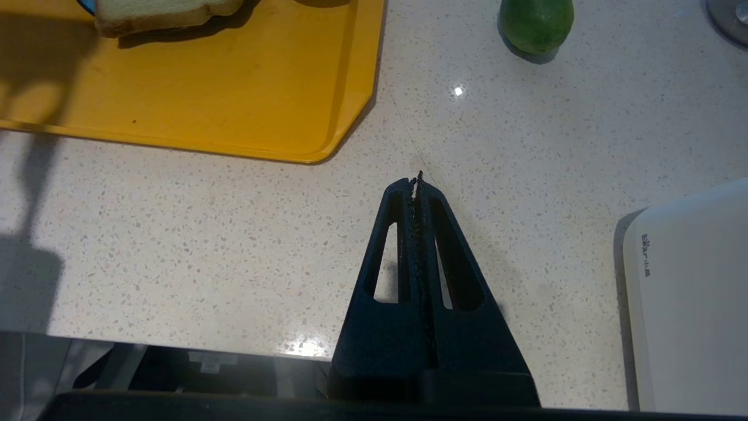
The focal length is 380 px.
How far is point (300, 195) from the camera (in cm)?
33.8
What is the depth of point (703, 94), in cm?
39.8
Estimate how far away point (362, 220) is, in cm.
33.4
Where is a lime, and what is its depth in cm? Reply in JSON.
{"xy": [536, 19], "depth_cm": 35.1}
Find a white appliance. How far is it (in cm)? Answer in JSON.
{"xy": [686, 235], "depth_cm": 26.0}
